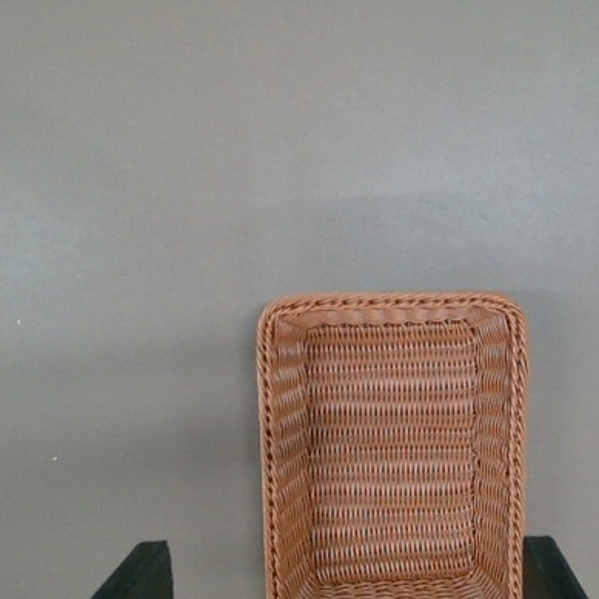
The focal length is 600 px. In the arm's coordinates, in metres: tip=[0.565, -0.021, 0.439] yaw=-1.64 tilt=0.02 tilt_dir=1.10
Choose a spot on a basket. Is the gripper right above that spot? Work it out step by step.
Basket: at (394, 391)
Going straight down, the gripper lands at: (381, 345)
Offset right in the image ~ 0.013 m
Offset up in the image ~ -0.047 m
Image right, in the arm's axes = (cos(yaw), sin(yaw)) = (cos(-1.64), sin(-1.64)) = (-0.069, -0.998)
Image up, in the arm's axes = (-sin(yaw), cos(yaw)) = (0.998, -0.069)
Move = offset right * image right + offset up * image up = 0.013 * (-0.069, -0.998) + (-0.047) * (0.998, -0.069) = (-0.048, -0.010) m
New position = tip + move = (0.565, -0.021) + (-0.048, -0.010) = (0.517, -0.031) m
Distance to move = sqrt((-0.048)**2 + (-0.010)**2) = 0.049 m
Lined up (within 0.02 m)? 0.049 >= 0.02, so no
